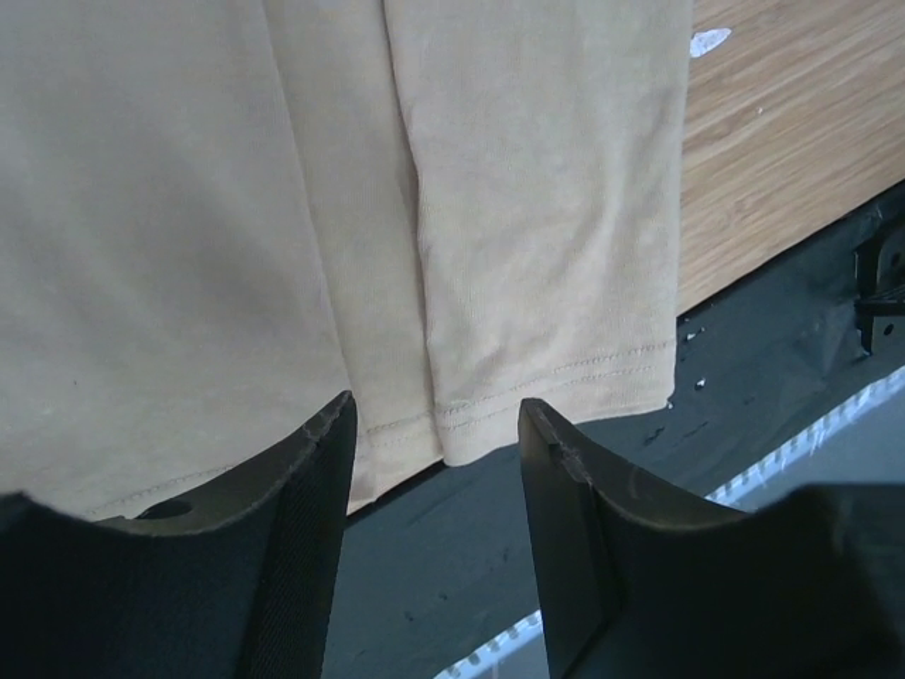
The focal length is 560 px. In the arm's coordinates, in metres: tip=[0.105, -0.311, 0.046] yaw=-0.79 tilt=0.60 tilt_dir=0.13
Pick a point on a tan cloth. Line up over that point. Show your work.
Tan cloth: pixel (275, 204)
Where the gripper would land: (399, 357)
Gap right in the image ≈ -0.033 m
Gap up in the image ≈ 0.051 m
Image right, in the arm's axes = (cos(yaw), sin(yaw)) = (cos(-0.79), sin(-0.79)) = (0.704, -0.710)
Image up, in the arm's axes = (-sin(yaw), cos(yaw)) = (0.710, 0.704)
Move = gap right · image right + gap up · image up = -0.033 · (0.704, -0.710) + 0.051 · (0.710, 0.704) = (0.013, 0.059) m
Target = tip + move = (0.105, -0.311) + (0.013, 0.059) = (0.118, -0.252) m
Distance to move = √(0.013² + 0.059²) = 0.060 m
Already lined up (within 0.02 m)? 0.060 ≥ 0.02, so no
